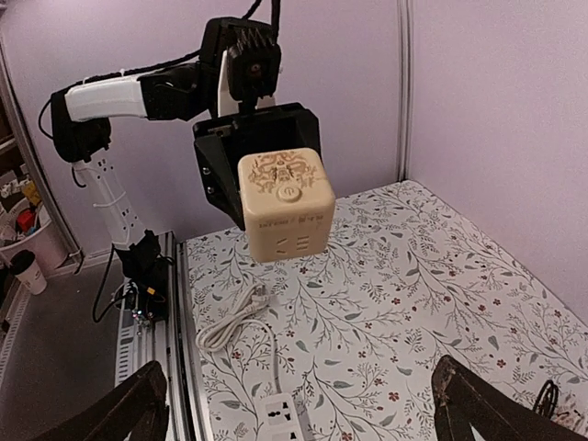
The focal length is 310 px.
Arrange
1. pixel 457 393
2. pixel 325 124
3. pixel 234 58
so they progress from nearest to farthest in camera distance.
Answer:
1. pixel 457 393
2. pixel 234 58
3. pixel 325 124

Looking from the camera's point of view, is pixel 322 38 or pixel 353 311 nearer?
pixel 353 311

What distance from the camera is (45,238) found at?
2.237 feet

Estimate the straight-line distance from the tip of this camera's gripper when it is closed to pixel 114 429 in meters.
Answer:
0.059

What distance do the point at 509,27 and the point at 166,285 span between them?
915 mm

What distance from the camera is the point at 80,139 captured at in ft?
1.356

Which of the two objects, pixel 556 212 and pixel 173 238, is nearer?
pixel 556 212

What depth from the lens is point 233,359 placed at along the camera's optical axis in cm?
49.7

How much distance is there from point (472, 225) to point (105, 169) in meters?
0.840

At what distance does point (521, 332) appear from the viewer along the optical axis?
45.1 centimetres

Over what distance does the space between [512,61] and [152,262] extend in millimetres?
840

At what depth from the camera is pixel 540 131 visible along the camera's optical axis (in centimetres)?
46.4

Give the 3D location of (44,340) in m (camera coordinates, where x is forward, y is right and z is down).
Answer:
(0.527, -0.582, 0.283)

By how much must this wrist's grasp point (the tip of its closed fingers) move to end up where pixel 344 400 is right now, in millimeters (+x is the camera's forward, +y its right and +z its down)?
(325, 74, 224)

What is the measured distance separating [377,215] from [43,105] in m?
0.895

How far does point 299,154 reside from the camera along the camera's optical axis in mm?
210

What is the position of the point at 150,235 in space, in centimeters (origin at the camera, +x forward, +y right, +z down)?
(58.4, -29.2, 3.5)

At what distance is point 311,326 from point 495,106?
59.8 cm

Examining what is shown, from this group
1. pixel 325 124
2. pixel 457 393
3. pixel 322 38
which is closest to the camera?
pixel 457 393

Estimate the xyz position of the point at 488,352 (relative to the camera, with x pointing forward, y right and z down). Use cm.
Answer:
(43.8, 33.4, 23.2)

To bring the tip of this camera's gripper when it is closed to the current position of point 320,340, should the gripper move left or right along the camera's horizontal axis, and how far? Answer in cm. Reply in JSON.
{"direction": "right", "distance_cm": 4.2}

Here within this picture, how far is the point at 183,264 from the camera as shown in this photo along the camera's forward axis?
71.9 cm

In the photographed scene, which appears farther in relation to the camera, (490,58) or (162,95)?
(490,58)

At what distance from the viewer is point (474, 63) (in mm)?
568

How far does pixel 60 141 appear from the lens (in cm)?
40.1

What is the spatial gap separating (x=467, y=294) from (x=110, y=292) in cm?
79.5

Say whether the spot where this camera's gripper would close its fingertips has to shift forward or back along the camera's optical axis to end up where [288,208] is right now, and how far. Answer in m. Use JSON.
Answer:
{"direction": "forward", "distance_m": 0.096}
